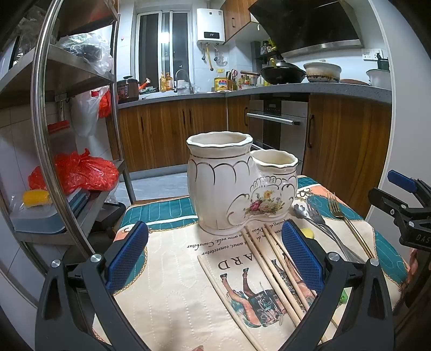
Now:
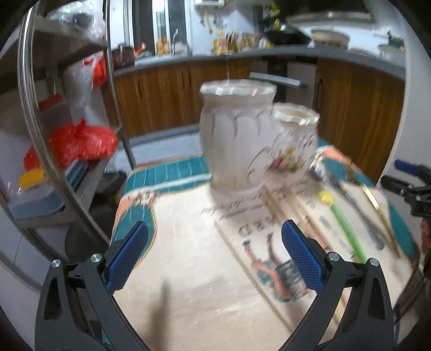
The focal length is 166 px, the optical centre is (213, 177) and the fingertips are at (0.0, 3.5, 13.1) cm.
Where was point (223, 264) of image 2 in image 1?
[201, 293]
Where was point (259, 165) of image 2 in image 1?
[238, 208]
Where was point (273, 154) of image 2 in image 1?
[251, 197]
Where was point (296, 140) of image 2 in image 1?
[275, 183]
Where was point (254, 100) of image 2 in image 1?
[233, 150]
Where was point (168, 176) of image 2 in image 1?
[161, 214]
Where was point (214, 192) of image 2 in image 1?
[200, 230]
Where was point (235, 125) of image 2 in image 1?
[214, 173]
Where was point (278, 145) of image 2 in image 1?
[256, 189]
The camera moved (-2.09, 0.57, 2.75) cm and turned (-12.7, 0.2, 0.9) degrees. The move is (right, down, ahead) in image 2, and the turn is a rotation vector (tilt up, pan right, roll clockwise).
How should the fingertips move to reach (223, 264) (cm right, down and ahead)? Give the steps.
Match in image 1: (201, 293)
Lens distortion: too large to triangulate
Depth by eye ≈ 14.1 cm
Right of the camera ≈ 1.0 cm
Down from the camera ≈ 8.3 cm
From the fingertips = (right, down, depth) - fingertips = (1.0, 8.3, 14.1) - (0.0, 3.5, 13.1) = (1.0, 4.8, 1.0) cm
If I closed now, would that point be between the fingertips? no
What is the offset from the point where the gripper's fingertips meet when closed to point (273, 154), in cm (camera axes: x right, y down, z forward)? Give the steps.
Match in image 1: (251, 197)
Lens distortion: too large to triangulate
Depth by eye ≈ 17.9 cm
Right of the camera ≈ 6.8 cm
Down from the camera ≈ -2.6 cm
From the fingertips = (right, down, depth) - fingertips = (6.8, -2.6, 17.9) - (0.0, 3.5, 13.1) = (6.8, -6.1, 4.8) cm
If I closed now, would that point be between the fingertips? no
